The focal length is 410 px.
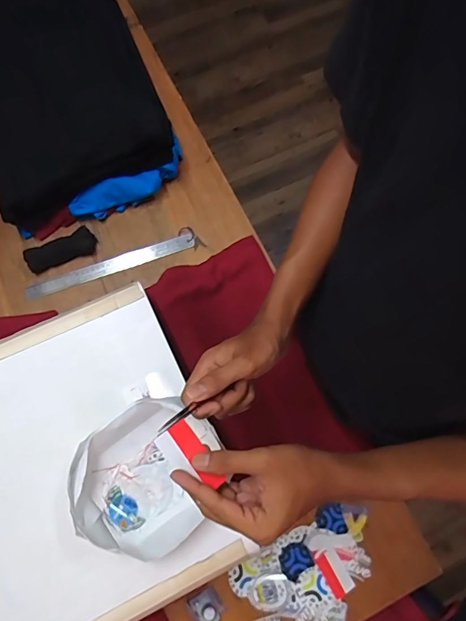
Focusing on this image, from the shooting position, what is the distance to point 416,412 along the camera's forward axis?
421 millimetres

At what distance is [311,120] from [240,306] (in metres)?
1.32

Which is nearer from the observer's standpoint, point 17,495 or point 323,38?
point 17,495

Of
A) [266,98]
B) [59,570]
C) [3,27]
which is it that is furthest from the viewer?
[266,98]

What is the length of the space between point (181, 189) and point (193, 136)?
0.12 m

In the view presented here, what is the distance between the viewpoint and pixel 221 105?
5.881 feet

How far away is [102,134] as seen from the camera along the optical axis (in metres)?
0.74

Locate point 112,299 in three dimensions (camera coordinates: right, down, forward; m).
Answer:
(-0.174, -0.016, 0.596)

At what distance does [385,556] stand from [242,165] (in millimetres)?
1477

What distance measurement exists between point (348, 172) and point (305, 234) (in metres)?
0.09

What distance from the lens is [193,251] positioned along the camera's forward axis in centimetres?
78.6

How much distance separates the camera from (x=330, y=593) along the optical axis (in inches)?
25.04

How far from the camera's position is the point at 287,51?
1.88 metres

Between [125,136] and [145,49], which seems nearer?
[125,136]

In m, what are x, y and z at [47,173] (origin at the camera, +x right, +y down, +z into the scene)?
(-0.318, -0.234, 0.703)

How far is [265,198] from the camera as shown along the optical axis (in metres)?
1.68

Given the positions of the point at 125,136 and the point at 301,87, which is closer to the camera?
the point at 125,136

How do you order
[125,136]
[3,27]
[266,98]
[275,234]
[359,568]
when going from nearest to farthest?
[359,568] → [125,136] → [3,27] → [275,234] → [266,98]

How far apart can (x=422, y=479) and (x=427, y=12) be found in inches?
16.39

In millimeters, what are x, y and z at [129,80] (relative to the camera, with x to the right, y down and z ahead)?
(-218, -487, 868)

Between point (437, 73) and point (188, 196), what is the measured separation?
0.51 metres

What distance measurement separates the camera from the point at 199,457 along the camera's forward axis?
1.232 ft

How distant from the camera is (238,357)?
1.345 feet
